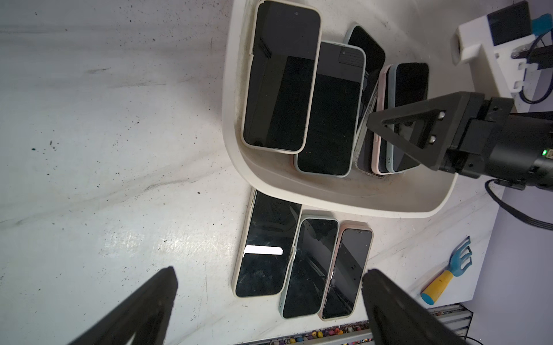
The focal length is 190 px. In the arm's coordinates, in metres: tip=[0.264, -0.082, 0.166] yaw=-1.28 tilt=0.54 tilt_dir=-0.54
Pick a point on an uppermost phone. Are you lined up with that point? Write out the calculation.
Uppermost phone: at (287, 28)
Where the gripper would land: (221, 201)
Gap right in the picture ≈ 0.068 m
Gap up in the picture ≈ 0.178 m
Picture right, in the arm's axes = (cos(yaw), sin(yaw)) = (cos(-1.28), sin(-1.28)) = (0.287, -0.958)
Picture up, in the arm's axes = (-sin(yaw), cos(yaw)) = (0.958, 0.287)
Move = gap right · picture right + gap up · picture up = 0.068 · (0.287, -0.958) + 0.178 · (0.958, 0.287) = (0.190, -0.014) m
Target = tip + move = (0.264, -0.082) + (0.190, -0.014) = (0.454, -0.096) m
Length of the move = √(0.190² + (-0.014)²) = 0.191 m
Lined up (within 0.02 m)? 0.191 ≥ 0.02, so no
